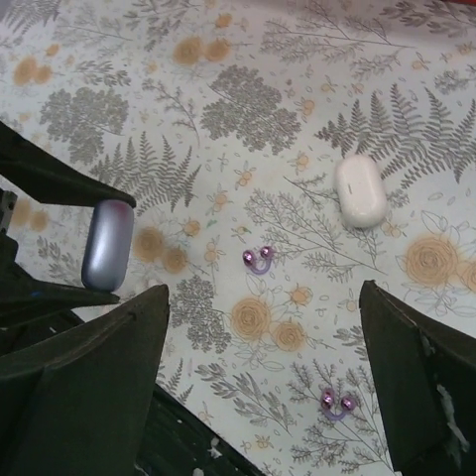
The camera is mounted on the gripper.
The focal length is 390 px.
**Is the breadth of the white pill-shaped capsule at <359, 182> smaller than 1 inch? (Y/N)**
N

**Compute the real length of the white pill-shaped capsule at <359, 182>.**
From one end to the other, the white pill-shaped capsule at <359, 182> is roughly 2.6 inches.

